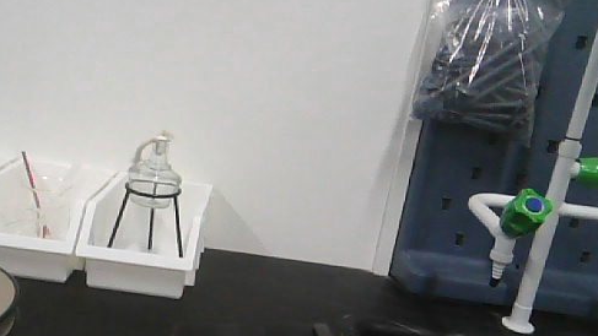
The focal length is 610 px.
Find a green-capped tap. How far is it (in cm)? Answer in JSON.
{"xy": [527, 210], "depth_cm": 63.9}
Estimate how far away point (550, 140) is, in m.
0.931
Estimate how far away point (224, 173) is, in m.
0.991
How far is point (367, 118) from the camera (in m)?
0.958
